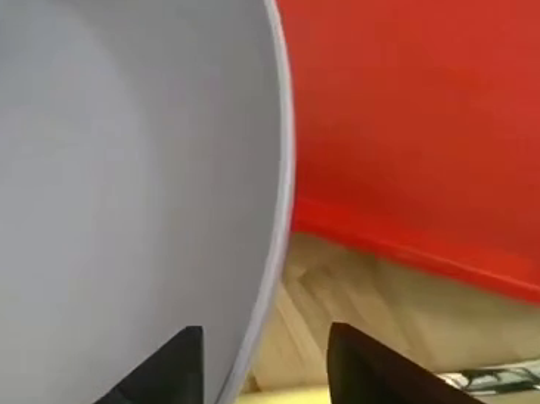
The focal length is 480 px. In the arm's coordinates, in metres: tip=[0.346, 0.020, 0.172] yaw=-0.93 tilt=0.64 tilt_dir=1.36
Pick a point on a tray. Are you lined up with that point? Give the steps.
Tray: pixel (490, 105)
Going straight down, the gripper lands at: (264, 343)
Gap right in the image ≈ 0.063 m
Gap up in the image ≈ 0.118 m
Image right, in the arm's axes = (cos(yaw), sin(yaw)) = (cos(-0.93), sin(-0.93)) = (0.598, -0.802)
Image up, in the arm's axes = (-sin(yaw), cos(yaw)) = (0.802, 0.598)
Move = gap right * image right + gap up * image up = 0.063 * (0.598, -0.802) + 0.118 * (0.802, 0.598) = (0.132, 0.020) m
Goal = tip + move = (0.346, 0.020) + (0.132, 0.020) = (0.478, 0.040) m
Distance to move = sqrt(0.132^2 + 0.020^2) = 0.134 m
Lined up (within 0.02 m)? 0.134 >= 0.02, so no
